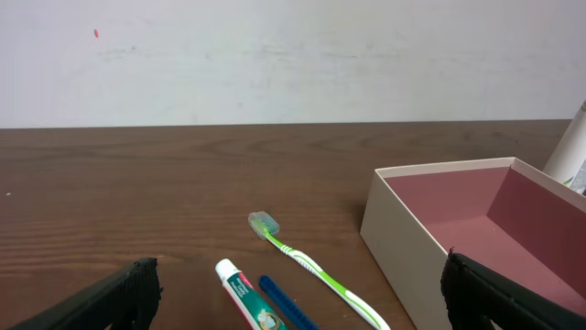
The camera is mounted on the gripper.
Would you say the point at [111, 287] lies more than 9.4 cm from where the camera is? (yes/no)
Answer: No.
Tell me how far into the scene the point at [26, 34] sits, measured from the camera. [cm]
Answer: 47.4 cm.
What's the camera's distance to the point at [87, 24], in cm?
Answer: 48.0 cm.
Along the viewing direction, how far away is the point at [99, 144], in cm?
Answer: 51.1 cm.
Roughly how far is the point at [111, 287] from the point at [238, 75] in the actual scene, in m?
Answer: 0.534 m.
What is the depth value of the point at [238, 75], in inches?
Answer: 22.2 in.
